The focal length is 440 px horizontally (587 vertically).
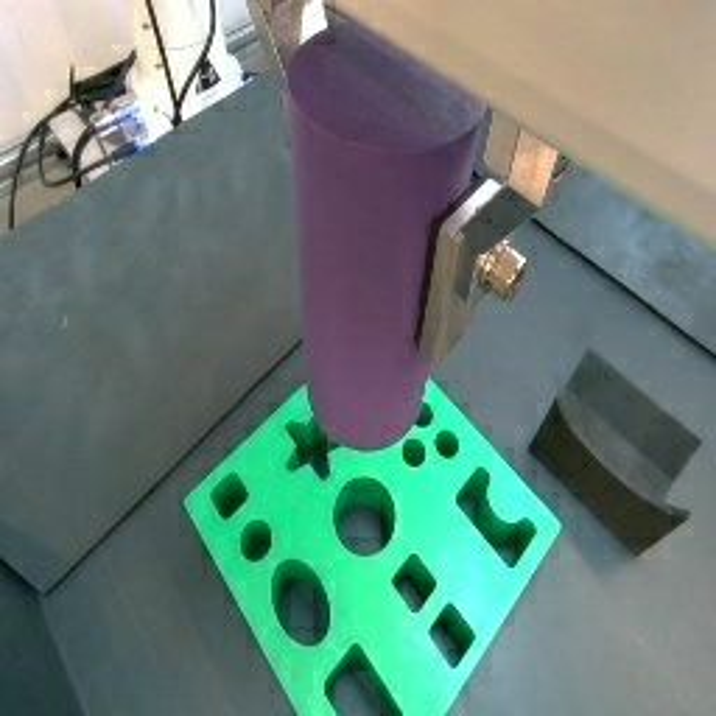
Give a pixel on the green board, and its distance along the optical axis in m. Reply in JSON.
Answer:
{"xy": [390, 549], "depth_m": 0.361}

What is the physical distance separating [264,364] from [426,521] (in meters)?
0.218

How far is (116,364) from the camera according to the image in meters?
0.398

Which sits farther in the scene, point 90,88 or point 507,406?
point 90,88

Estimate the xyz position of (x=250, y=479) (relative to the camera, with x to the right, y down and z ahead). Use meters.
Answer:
(-0.087, 0.078, 0.386)

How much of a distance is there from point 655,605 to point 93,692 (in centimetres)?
48.9

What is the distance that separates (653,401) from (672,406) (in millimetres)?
65

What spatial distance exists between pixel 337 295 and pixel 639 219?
0.663m

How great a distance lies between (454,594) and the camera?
0.346 metres

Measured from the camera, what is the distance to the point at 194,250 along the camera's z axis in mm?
434

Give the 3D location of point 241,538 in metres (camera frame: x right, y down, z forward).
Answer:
(-0.090, 0.112, 0.367)

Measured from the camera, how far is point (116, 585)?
0.392 metres

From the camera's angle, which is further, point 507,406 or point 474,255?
point 507,406

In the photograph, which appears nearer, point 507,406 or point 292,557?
point 292,557

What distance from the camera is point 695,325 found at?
53.4 cm

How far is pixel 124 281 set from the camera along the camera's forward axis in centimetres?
39.9

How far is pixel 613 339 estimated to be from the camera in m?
0.526

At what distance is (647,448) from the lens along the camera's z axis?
44.9 cm
